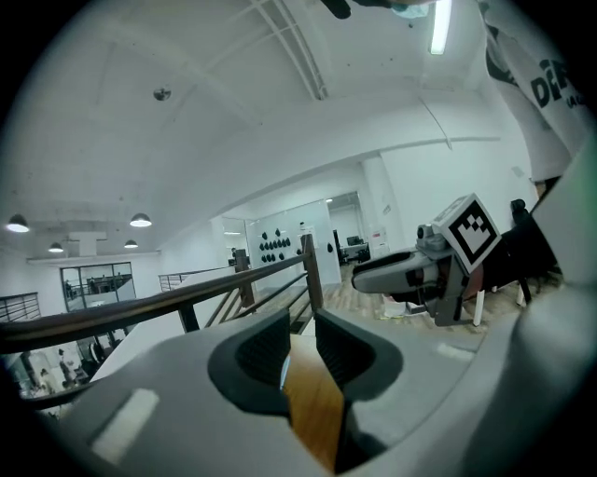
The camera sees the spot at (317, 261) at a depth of 13 ft.
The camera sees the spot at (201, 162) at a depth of 9 ft.
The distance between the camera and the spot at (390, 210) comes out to 6 ft.
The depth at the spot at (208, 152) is 8 ft.
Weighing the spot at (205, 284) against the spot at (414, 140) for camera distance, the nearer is the spot at (205, 284).
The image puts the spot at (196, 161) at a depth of 8 ft.
